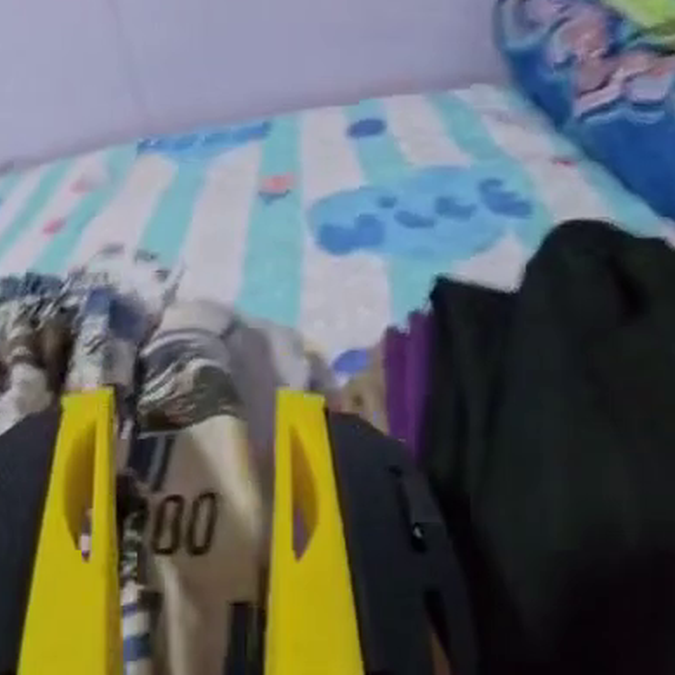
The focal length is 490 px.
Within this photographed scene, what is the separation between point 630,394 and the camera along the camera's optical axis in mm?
176

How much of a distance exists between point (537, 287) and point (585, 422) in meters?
0.083

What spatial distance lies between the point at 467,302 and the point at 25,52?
892 millimetres

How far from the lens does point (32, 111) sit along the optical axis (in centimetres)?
75.5

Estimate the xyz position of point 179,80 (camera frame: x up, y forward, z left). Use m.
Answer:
(0.450, 0.761, 0.245)

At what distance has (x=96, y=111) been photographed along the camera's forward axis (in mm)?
774

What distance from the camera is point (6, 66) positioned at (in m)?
0.691

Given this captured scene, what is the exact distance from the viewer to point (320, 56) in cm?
75.7

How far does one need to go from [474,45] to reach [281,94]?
333mm

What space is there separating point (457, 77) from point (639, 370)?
2.453 ft

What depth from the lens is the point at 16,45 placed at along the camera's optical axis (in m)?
0.672

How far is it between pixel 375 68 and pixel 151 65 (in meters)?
0.374

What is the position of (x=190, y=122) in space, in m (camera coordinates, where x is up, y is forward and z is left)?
(0.388, 0.807, 0.241)

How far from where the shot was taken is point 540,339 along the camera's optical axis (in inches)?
8.10

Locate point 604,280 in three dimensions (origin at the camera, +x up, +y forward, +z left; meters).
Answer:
(0.030, 0.229, -0.131)

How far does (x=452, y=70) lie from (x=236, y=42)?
353mm

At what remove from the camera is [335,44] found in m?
0.745

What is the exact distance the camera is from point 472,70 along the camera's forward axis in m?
0.771
